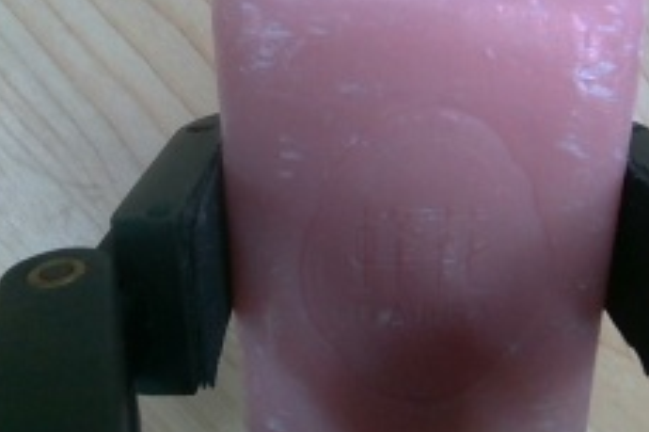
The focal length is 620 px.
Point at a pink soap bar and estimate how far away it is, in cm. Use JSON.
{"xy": [427, 63], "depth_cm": 6.7}
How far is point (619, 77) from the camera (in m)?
0.07
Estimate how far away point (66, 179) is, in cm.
14.0
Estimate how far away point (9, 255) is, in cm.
14.3
